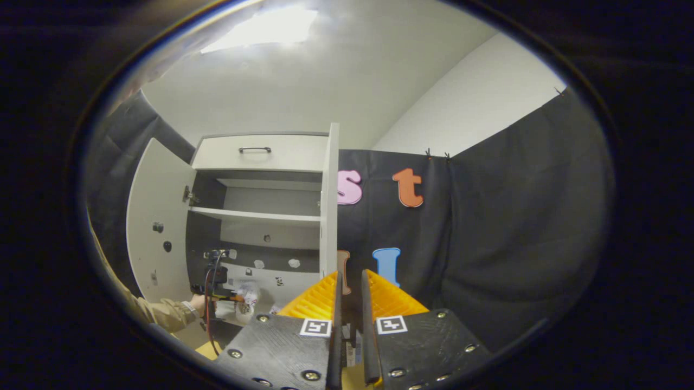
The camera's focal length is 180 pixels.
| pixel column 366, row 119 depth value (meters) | 2.1 |
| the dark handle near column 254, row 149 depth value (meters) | 0.5 |
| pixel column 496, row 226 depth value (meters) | 0.6 |
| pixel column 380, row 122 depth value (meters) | 2.2 |
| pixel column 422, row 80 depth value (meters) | 1.4 |
